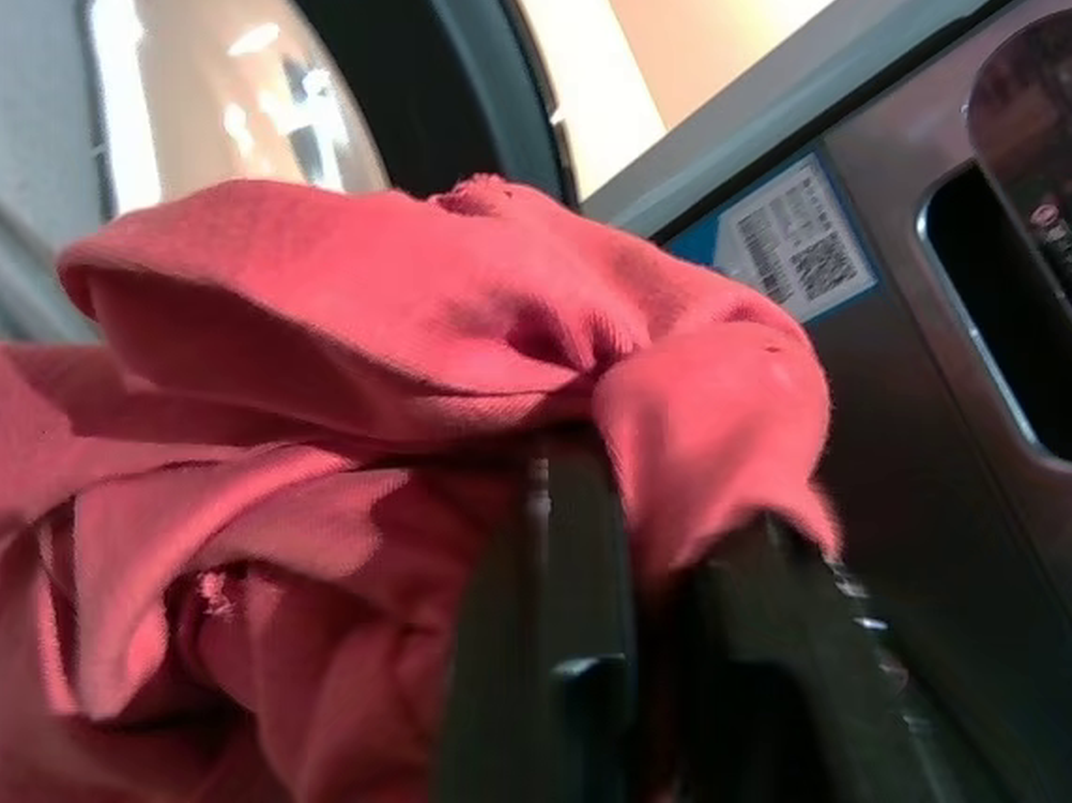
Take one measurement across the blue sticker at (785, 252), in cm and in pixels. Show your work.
True size ≈ 5.3 cm
Opposite edges: (746, 194), (826, 312)
Apparent size = √((826 - 746)² + (312 - 194)²) = 143 px
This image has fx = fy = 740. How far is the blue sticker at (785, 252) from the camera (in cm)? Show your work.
Distance = focal length · true size / apparent size = 740 · 5.3 / 143 = 27.4 cm
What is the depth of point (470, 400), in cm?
10.6
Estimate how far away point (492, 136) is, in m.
0.21
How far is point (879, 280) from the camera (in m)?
0.24
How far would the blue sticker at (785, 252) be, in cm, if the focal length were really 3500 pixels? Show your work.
Distance = focal length · true size / apparent size = 3500 · 5.3 / 143 = 129.7 cm
